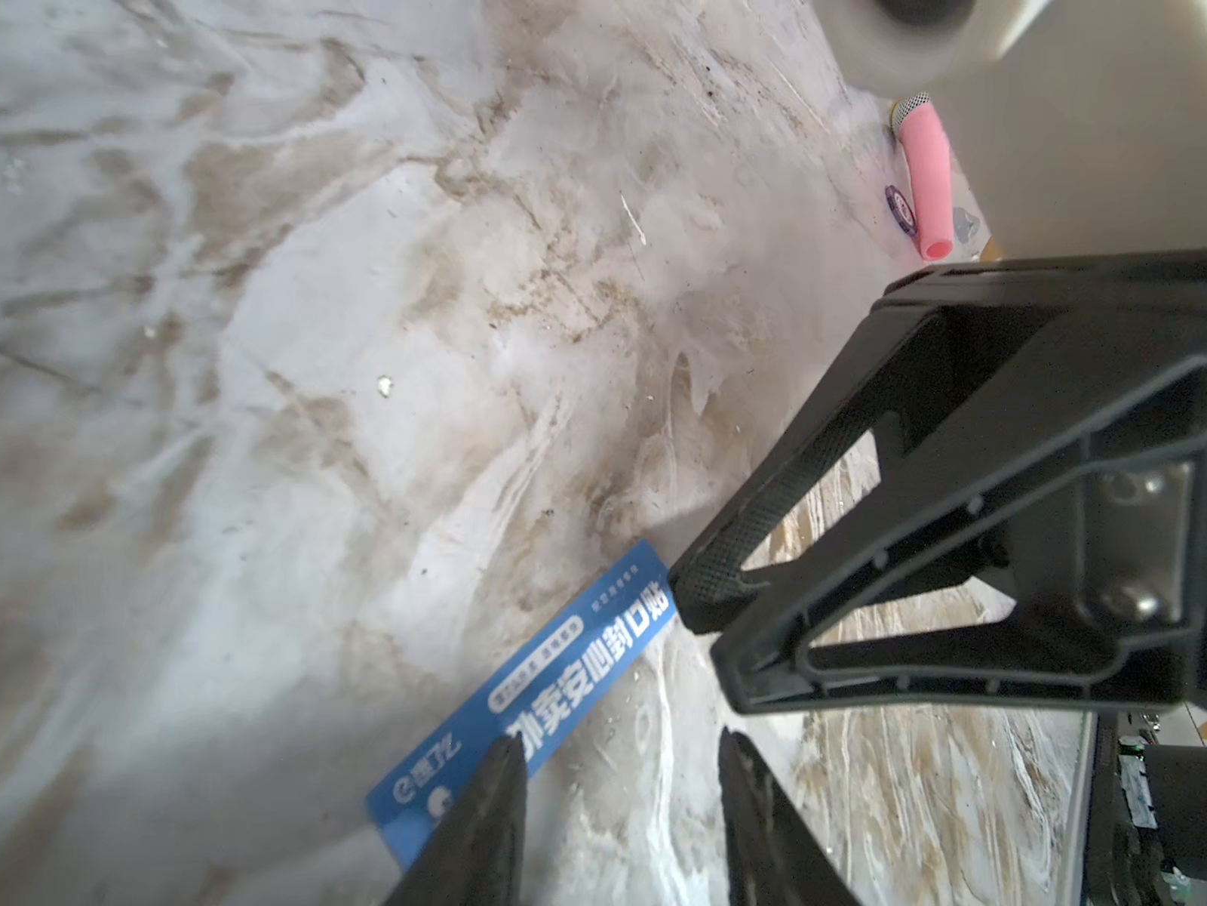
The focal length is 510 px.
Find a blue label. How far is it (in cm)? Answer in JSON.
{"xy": [550, 684], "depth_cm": 10.7}
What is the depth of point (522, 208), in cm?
14.4
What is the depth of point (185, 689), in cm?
7.4
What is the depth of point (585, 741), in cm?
10.8
